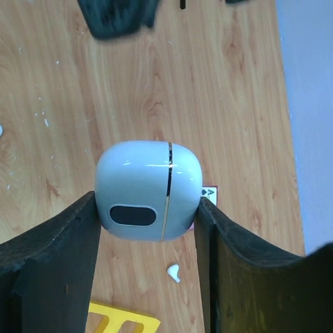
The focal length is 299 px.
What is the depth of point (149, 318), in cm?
38.5
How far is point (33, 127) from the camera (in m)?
0.320
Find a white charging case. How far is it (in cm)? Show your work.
Pixel: (149, 181)
Edges: (95, 187), (202, 194)
Apparent size = √((202 - 95)² + (194 - 187)²) = 107 px
Actual size ≈ 4.3 cm
Depth = focal length × actual size / apparent size = 299 × 4.3 / 107 = 12.0 cm
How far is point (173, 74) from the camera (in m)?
0.436
